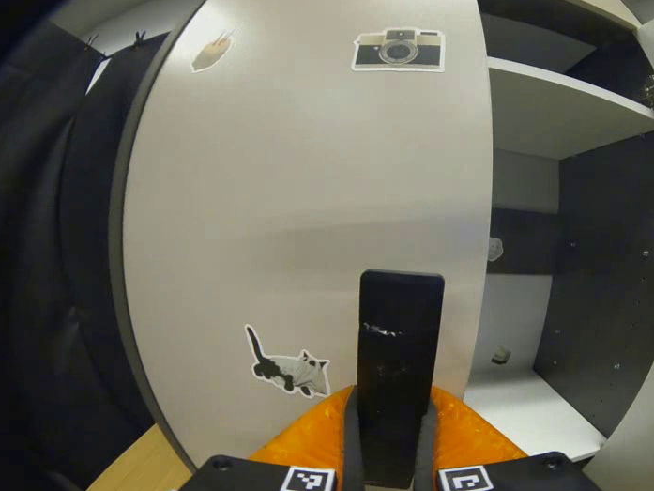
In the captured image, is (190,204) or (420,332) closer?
(420,332)

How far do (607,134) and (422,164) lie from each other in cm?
31.4

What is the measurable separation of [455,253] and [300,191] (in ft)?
0.290

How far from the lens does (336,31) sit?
0.147 m

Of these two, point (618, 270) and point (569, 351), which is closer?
point (618, 270)

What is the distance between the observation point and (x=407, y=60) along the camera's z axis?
13.9 centimetres

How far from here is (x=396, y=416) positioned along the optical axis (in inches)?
4.08

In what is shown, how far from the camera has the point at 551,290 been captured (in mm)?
409

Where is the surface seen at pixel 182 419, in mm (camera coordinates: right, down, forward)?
(-133, 162, 193)

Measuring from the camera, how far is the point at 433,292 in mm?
100

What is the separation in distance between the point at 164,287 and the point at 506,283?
1.572ft

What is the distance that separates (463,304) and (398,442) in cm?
8.7

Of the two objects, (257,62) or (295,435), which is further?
(257,62)

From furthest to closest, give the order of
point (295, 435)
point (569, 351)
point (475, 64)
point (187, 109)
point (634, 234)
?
point (569, 351) > point (634, 234) > point (187, 109) > point (475, 64) > point (295, 435)

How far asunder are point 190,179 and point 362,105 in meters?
0.113

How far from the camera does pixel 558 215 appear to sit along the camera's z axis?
396 millimetres

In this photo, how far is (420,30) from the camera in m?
0.136

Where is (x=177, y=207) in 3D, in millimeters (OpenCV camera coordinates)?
(-95, -26, 171)

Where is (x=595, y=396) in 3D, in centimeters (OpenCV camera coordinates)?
(34.8, 23.9, 23.0)

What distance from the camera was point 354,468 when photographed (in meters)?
0.066

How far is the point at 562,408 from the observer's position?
27.8 centimetres

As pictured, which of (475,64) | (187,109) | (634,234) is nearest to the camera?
(475,64)

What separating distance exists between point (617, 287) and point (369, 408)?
36.8 centimetres
